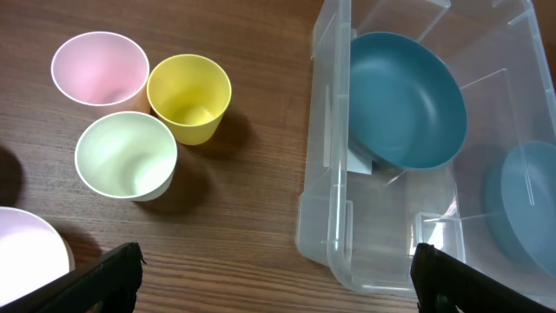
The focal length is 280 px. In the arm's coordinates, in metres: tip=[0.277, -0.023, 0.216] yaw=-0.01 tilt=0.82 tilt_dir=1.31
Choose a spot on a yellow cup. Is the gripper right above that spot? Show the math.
Yellow cup: pixel (188, 85)
Going straight down, the gripper lands at: (223, 253)
Error right in the picture ≈ -0.054 m
Error up in the picture ≈ 0.176 m
Picture right, in the arm's axes = (cos(yaw), sin(yaw)) = (cos(-0.01), sin(-0.01)) = (1.000, -0.010)
Picture up, in the arm's axes = (-sin(yaw), cos(yaw)) = (0.010, 1.000)
Move = error right × picture right + error up × picture up = -0.054 × (1.000, -0.010) + 0.176 × (0.010, 1.000) = (-0.052, 0.177) m
New position = tip + move = (0.277, -0.023) + (-0.052, 0.177) = (0.225, 0.154) m
Distance to move = √((-0.052)² + 0.177²) = 0.184 m
Lined up (within 0.02 m)? 0.184 ≥ 0.02, so no
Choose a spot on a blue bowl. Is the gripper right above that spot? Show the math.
Blue bowl: pixel (408, 113)
Going straight down, the gripper lands at: (223, 253)
Error right in the picture ≈ 0.252 m
Error up in the picture ≈ 0.196 m
Picture right, in the arm's axes = (cos(yaw), sin(yaw)) = (cos(-0.01), sin(-0.01)) = (1.000, -0.010)
Picture up, in the arm's axes = (-sin(yaw), cos(yaw)) = (0.010, 1.000)
Move = error right × picture right + error up × picture up = 0.252 × (1.000, -0.010) + 0.196 × (0.010, 1.000) = (0.254, 0.193) m
New position = tip + move = (0.277, -0.023) + (0.254, 0.193) = (0.531, 0.170) m
Distance to move = √(0.254² + 0.193²) = 0.319 m
Lined up (within 0.02 m)? 0.319 ≥ 0.02, so no
